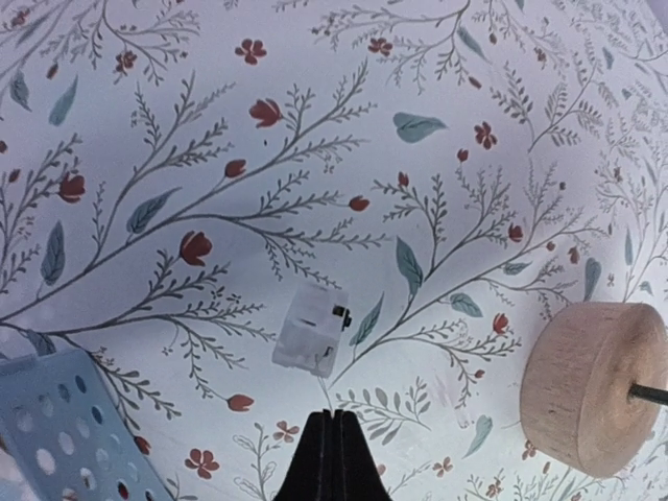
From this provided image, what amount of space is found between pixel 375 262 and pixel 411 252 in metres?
0.020

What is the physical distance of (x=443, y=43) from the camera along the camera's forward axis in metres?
0.194

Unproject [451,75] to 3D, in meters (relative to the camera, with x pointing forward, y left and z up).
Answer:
(0.192, -0.074, 0.104)

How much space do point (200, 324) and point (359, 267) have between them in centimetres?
7.9

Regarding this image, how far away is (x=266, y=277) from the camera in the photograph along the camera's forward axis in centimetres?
16.0

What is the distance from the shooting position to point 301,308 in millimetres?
161

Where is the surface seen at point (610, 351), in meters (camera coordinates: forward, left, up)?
(0.140, -0.145, -0.055)

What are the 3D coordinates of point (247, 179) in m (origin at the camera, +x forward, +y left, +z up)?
(0.162, 0.039, 0.031)

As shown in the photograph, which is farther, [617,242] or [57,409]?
[617,242]

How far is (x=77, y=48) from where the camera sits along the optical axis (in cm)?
14.9

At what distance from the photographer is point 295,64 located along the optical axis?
173mm

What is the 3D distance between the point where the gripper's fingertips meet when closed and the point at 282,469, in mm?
86

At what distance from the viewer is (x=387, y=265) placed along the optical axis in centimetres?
17.2

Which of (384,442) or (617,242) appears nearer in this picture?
(384,442)

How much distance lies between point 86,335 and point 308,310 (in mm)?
110

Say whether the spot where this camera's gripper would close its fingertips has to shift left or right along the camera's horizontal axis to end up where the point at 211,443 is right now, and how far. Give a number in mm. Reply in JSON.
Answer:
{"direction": "left", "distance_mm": 58}

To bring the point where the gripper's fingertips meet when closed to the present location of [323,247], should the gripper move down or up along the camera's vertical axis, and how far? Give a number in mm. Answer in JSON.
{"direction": "up", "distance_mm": 51}

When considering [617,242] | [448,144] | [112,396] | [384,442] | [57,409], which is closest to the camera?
[57,409]

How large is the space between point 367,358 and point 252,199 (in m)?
0.093

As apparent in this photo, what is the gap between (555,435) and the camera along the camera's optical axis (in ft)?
0.488

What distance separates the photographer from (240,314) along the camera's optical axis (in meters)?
0.156

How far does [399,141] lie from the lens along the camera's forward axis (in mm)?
180

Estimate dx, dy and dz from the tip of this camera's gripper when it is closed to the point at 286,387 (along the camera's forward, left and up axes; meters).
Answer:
(0.063, 0.021, -0.015)

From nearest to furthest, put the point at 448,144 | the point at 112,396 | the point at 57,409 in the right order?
the point at 57,409 < the point at 112,396 < the point at 448,144

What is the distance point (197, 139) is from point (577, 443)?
24.6 centimetres

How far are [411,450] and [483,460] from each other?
0.173ft
